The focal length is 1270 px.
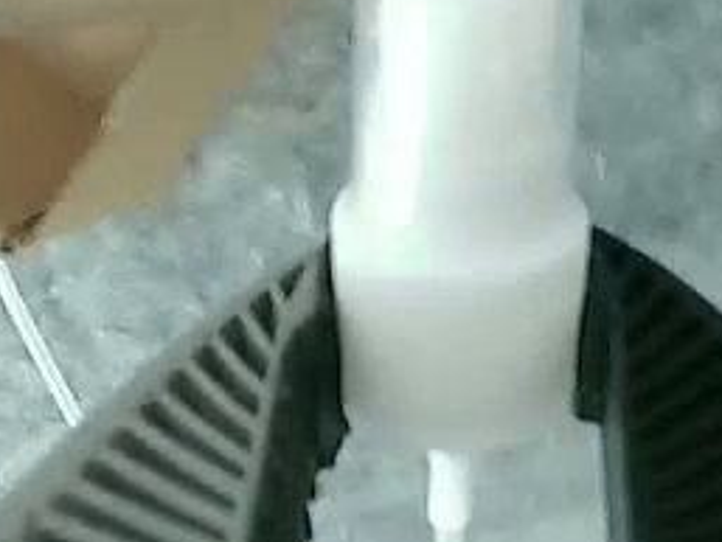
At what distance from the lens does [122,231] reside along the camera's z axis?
0.27 metres

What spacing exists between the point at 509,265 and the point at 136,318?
0.16 metres

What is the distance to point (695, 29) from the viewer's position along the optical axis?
8.57 inches

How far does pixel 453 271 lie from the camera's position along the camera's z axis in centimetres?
11.8

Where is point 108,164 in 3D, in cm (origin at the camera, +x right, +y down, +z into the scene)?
(-4.4, -1.9, 22.6)

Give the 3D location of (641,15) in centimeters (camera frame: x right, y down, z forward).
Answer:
(5.0, -4.5, 22.0)

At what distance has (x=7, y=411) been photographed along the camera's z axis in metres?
0.28

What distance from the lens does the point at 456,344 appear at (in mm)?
121

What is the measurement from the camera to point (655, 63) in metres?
0.22

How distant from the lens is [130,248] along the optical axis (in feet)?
0.87

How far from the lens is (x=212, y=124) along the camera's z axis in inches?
9.92

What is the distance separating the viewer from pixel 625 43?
222 millimetres

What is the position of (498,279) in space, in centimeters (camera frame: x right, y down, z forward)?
(1.3, 0.1, 11.9)
